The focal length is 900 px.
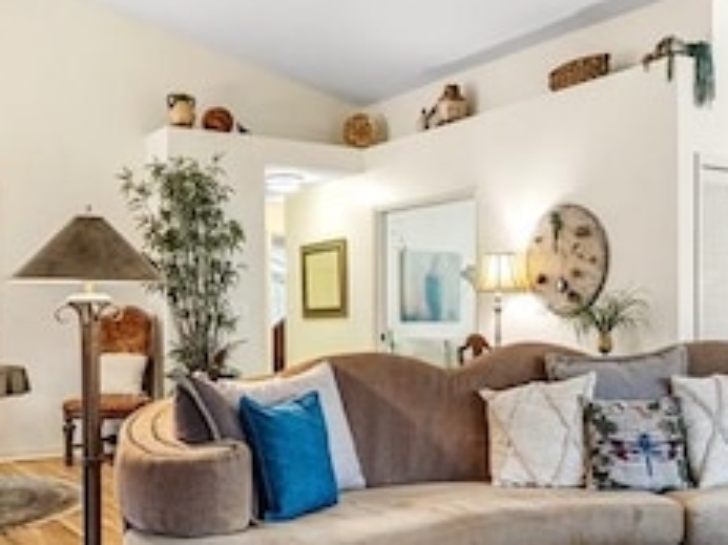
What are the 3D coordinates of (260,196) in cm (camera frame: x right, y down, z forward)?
(-80, -58, 722)

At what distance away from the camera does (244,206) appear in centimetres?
714

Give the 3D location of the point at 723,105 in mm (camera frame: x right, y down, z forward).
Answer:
(2113, -967, 5182)

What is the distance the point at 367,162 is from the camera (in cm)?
766

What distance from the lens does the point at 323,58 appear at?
735cm

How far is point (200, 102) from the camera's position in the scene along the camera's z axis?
7.55 meters

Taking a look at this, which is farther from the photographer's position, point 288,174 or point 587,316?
point 288,174

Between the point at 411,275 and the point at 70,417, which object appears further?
the point at 411,275

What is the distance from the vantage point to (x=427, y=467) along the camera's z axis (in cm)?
349

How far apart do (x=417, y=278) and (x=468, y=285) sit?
0.66 metres

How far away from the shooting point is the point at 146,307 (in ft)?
23.2

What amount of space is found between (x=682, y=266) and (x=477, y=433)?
2.07 metres

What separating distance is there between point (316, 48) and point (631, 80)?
279 centimetres

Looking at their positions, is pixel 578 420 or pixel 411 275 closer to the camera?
pixel 578 420

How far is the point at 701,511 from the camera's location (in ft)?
9.91

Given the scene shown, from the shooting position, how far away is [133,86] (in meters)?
7.27

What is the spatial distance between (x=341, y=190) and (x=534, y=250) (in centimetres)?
257

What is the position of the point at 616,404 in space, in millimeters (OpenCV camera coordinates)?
(985, 518, 3397)

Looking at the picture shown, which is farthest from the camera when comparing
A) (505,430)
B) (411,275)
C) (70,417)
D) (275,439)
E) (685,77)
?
(411,275)

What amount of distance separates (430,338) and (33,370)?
3017 millimetres

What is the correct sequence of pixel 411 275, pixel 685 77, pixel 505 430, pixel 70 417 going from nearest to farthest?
pixel 505 430 < pixel 685 77 < pixel 70 417 < pixel 411 275

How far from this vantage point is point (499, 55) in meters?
6.64

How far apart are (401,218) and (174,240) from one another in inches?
75.4
